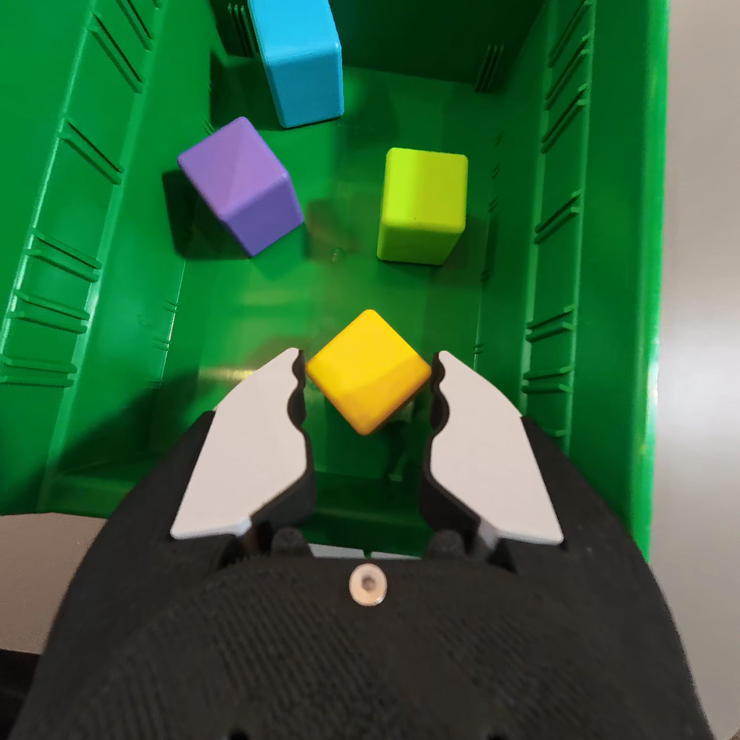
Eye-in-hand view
the depth at the green plastic bin seen at (616, 280)? Answer in a sentence.
=> The green plastic bin seen at (616, 280) appears at a camera distance of 0.10 m.
Which is nearer to us in this shot, the light blue cube seen at (302, 60) or the yellow cube seen at (370, 380)? Answer in a sentence.
=> Measured from the camera, the closer of the light blue cube seen at (302, 60) and the yellow cube seen at (370, 380) is the yellow cube.
Tell me which of the purple cube seen at (240, 188) and pixel (10, 71) is more distant from the lens. Answer in a sentence.
=> Measured from the camera, the farther of the purple cube seen at (240, 188) and pixel (10, 71) is the purple cube seen at (240, 188).
From the camera, how far is the lime-green cube seen at (422, 206)? Answer in a sentence.
=> The scene depth at the lime-green cube seen at (422, 206) is 0.15 m.
between pixel (686, 350) and pixel (290, 445) which is further from camera
Answer in a sentence.
=> When pixel (686, 350) and pixel (290, 445) are compared by camera distance, the farther is pixel (686, 350).
Say the depth of pixel (335, 533). Answer in a sentence.
=> The estimated depth of pixel (335, 533) from the camera is 0.13 m.
